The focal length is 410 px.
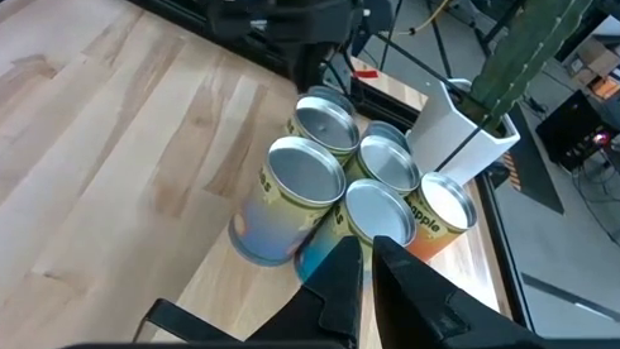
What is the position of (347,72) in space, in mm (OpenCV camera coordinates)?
(61, -163, 669)

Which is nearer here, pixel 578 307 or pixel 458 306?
pixel 458 306

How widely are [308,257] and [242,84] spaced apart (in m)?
0.322

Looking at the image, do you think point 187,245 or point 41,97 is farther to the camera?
point 41,97

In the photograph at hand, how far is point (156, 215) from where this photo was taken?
0.395 meters

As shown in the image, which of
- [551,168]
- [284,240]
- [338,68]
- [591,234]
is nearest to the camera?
[284,240]

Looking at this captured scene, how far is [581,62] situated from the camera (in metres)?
4.525

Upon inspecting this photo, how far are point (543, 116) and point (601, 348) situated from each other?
14.272 ft

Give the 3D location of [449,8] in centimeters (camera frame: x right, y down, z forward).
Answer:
(152.9, -181.4, 446.8)

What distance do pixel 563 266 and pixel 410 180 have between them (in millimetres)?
2388

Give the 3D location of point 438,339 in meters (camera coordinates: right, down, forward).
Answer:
(0.018, 0.024, 0.057)

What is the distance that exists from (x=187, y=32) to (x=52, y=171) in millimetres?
316

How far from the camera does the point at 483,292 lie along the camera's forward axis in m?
0.528

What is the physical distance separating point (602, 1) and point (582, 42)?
504 millimetres

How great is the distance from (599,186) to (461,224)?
374.6 cm

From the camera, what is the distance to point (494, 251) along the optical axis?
0.602m

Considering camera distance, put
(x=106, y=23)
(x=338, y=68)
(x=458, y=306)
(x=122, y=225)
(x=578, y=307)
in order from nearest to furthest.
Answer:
(x=458, y=306) < (x=122, y=225) < (x=106, y=23) < (x=338, y=68) < (x=578, y=307)

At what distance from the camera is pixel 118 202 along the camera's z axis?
38.7 cm

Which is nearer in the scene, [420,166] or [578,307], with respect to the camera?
[420,166]

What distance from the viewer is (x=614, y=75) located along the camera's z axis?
356.9 centimetres

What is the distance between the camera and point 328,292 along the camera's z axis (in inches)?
2.85

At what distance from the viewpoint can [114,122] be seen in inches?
17.64

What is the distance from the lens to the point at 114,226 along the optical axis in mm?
369
